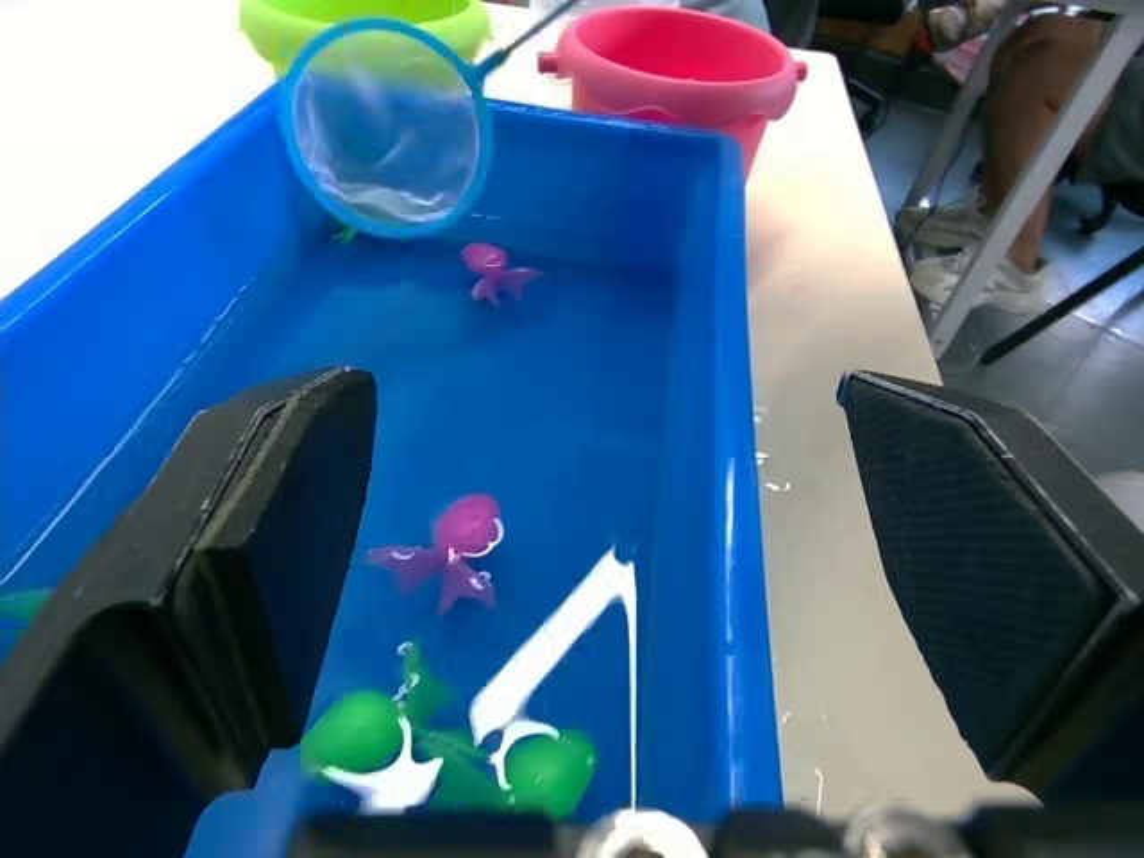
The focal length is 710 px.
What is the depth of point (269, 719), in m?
0.066
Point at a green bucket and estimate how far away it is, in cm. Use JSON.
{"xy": [279, 27], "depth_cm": 27.0}
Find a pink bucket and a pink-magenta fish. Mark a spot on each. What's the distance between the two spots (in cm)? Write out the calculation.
Pink bucket: at (724, 84), depth ~ 29.1 cm
Pink-magenta fish: at (487, 260), depth ~ 29.4 cm
Gap in the image plane ~ 12.4 cm
Depth gap = 29.4 - 29.1 = 0.3 cm
Total distance = sqrt(gap in the image plane**2 + depth gap**2) = sqrt(12.4**2 + 0.3**2) = 12.4 cm
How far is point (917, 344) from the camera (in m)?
0.330
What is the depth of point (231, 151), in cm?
23.5
